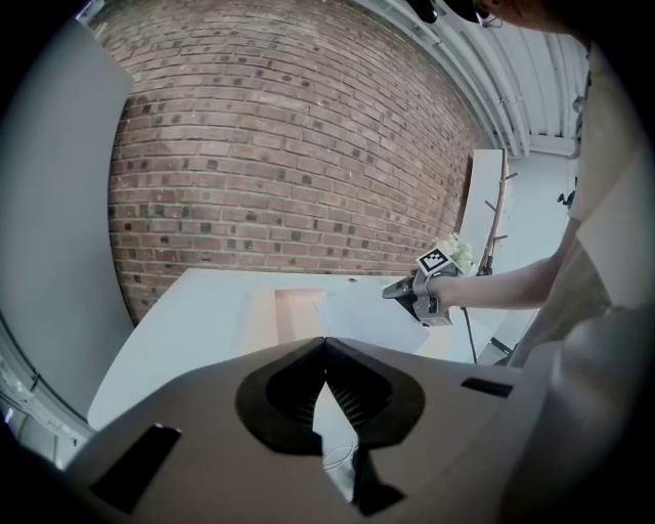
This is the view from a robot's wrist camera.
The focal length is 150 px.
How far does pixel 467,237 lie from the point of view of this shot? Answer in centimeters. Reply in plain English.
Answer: From the lens, pixel 467,237 is about 100.7 centimeters away.
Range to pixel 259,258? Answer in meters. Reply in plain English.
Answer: Pixel 259,258 sits 0.628 meters from the camera.
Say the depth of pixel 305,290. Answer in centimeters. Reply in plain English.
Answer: The estimated depth of pixel 305,290 from the camera is 47.5 centimeters.
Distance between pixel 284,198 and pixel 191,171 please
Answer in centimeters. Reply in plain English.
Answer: The Euclidean distance from pixel 284,198 to pixel 191,171 measures 37.1 centimeters.
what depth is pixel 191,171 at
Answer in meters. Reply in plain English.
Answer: The camera sees pixel 191,171 at a depth of 0.412 meters.
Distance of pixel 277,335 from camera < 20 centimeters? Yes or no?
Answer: No
